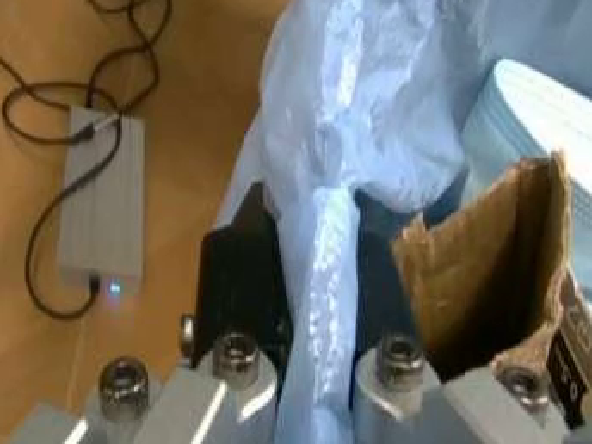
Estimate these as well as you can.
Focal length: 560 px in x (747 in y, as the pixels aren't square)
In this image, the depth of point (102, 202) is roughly 34.6 in.
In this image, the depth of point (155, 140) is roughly 40.0 in.
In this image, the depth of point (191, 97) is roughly 43.5 in.
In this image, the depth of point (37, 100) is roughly 37.3 in.
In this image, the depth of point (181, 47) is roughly 45.3 in.
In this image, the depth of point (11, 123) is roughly 35.7 in.
